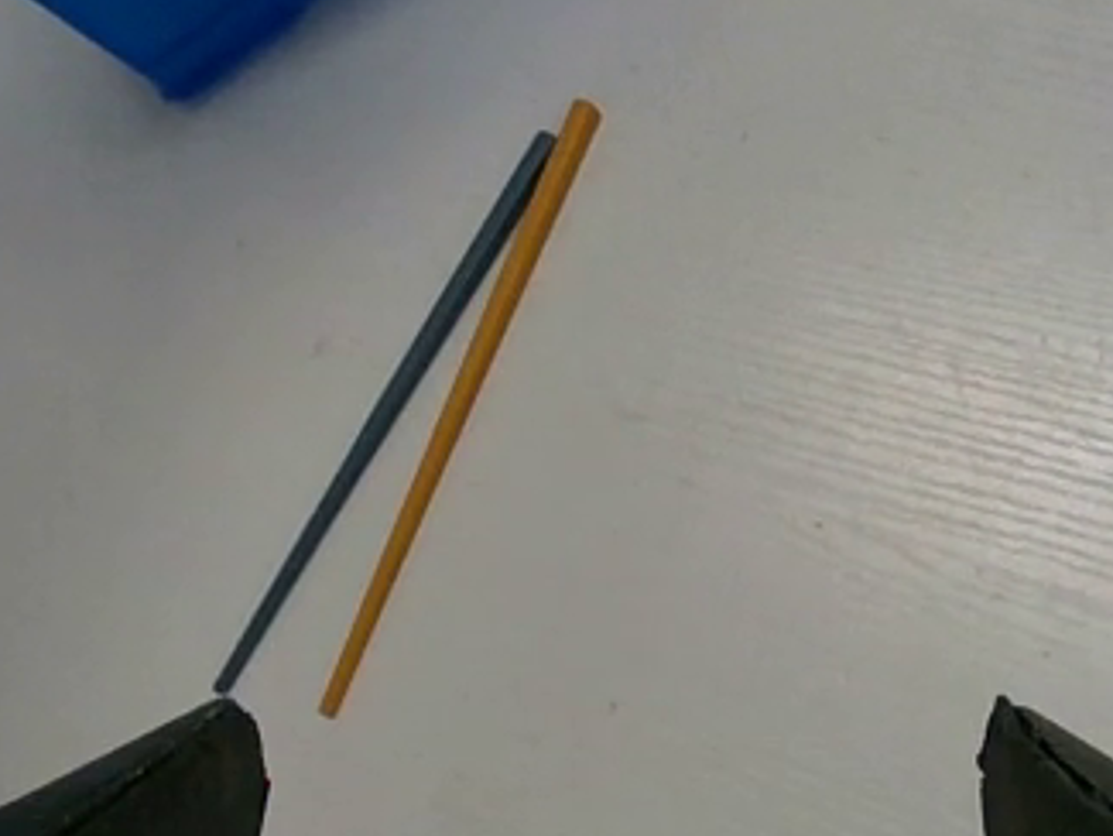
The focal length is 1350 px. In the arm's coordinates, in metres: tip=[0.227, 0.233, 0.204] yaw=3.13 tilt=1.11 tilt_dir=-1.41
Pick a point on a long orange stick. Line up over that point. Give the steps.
Long orange stick: at (580, 125)
Going straight down, the gripper lands at: (912, 803)
Gap right in the image: about -0.086 m
Gap up in the image: about 0.190 m
Image right, in the arm's axes = (cos(yaw), sin(yaw)) = (cos(3.13), sin(3.13)) = (-1.000, 0.012)
Image up, in the arm's axes = (-sin(yaw), cos(yaw)) = (-0.012, -1.000)
Move = gap right * image right + gap up * image up = -0.086 * (-1.000, 0.012) + 0.190 * (-0.012, -1.000) = (0.084, -0.191) m
New position = tip + move = (0.227, 0.233) + (0.084, -0.191) = (0.311, 0.042) m
Distance to move = sqrt(0.084^2 + (-0.191)^2) = 0.209 m
Already lined up (within 0.02 m)? 0.209 >= 0.02, so no
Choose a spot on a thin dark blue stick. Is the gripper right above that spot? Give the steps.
Thin dark blue stick: at (511, 207)
Going straight down, the gripper lands at: (912, 803)
Gap right in the image: about -0.108 m
Gap up in the image: about 0.169 m
Image right, in the arm's axes = (cos(yaw), sin(yaw)) = (cos(3.13), sin(3.13)) = (-1.000, 0.012)
Image up, in the arm's axes = (-sin(yaw), cos(yaw)) = (-0.012, -1.000)
Move = gap right * image right + gap up * image up = -0.108 * (-1.000, 0.012) + 0.169 * (-0.012, -1.000) = (0.106, -0.170) m
New position = tip + move = (0.227, 0.233) + (0.106, -0.170) = (0.333, 0.063) m
Distance to move = sqrt(0.106^2 + (-0.170)^2) = 0.200 m
Lined up (within 0.02 m)? 0.200 >= 0.02, so no
